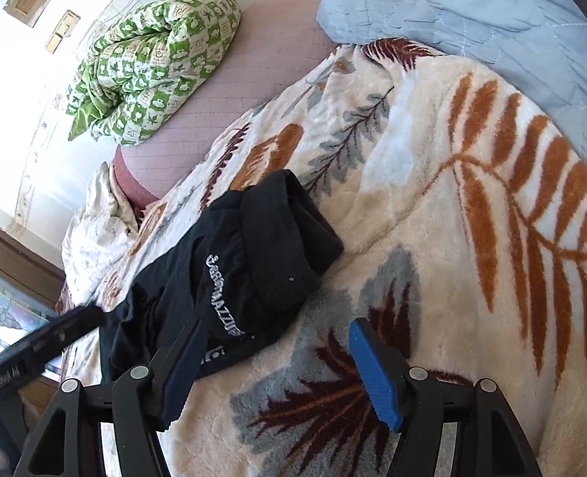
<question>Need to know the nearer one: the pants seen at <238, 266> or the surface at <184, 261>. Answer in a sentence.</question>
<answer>From the camera's viewpoint, the closer of the pants seen at <238, 266> and the surface at <184, 261> is the pants seen at <238, 266>.</answer>
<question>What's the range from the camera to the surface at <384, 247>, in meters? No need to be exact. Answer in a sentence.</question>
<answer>The surface at <384, 247> appears at a camera distance of 0.15 m.</answer>
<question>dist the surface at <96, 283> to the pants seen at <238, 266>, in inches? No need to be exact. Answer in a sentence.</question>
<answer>The pants seen at <238, 266> lies at a distance from the surface at <96, 283> of about 26 in.</answer>
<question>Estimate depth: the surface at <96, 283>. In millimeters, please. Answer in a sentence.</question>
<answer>In this image, the depth of the surface at <96, 283> is roughly 565 mm.</answer>
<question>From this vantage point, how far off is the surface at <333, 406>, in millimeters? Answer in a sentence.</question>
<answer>From the lens, the surface at <333, 406> is about 114 mm away.</answer>
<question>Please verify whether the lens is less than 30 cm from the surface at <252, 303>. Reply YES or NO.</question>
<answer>YES</answer>
